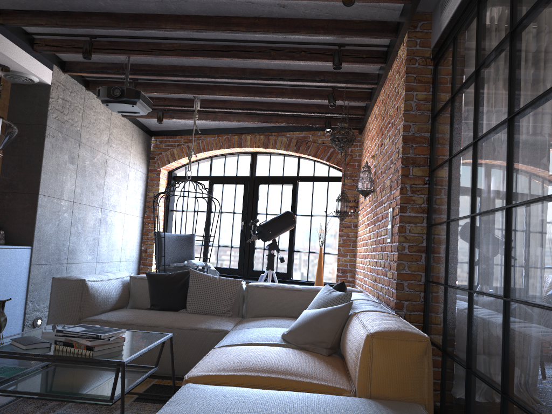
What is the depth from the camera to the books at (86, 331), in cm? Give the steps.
Opposite edges: (56, 329), (123, 334)
Actual span parallel to the image plane ≈ 33.2 cm
Apparent span = √((123 − 56)² + (334 − 329)²) = 67 px
Focal length ≈ 480 px
Depth = focal length × actual span ÷ apparent span = 480 × 33.2 ÷ 67 = 237.9 cm
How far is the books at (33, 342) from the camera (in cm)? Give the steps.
Opposite edges: (11, 344), (46, 340)
Actual span parallel to the image plane ≈ 17.5 cm
Apparent span = √((46 − 11)² + (344 − 340)²) = 35 px
Depth = focal length × actual span ÷ apparent span = 480 × 17.5 ÷ 35 = 240.0 cm
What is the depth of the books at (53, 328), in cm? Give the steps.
Opposite edges: (42, 337), (98, 325)
Actual span parallel to the image plane ≈ 31.9 cm
Apparent span = √((98 − 42)² + (337 − 325)²) = 57 px
Depth = focal length × actual span ÷ apparent span = 480 × 31.9 ÷ 57 = 268.6 cm
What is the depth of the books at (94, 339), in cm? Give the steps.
Opposite edges: (56, 338), (124, 337)
Actual span parallel to the image plane ≈ 33.7 cm
Apparent span = √((124 − 56)² + (338 − 337)²) = 68 px
Depth = focal length × actual span ÷ apparent span = 480 × 33.7 ÷ 68 = 237.9 cm
